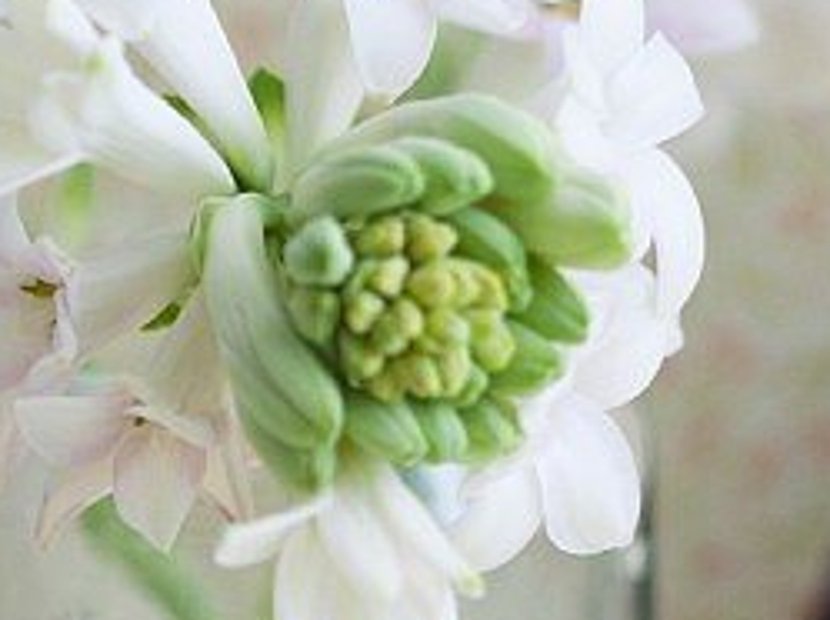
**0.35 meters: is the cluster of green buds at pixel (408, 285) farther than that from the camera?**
Yes.

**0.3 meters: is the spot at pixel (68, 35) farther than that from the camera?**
Yes.

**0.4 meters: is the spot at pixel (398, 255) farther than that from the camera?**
Yes.

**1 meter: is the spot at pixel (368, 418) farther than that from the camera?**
No.

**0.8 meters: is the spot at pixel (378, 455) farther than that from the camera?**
No.

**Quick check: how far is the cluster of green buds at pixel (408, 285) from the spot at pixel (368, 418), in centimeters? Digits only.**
1.3

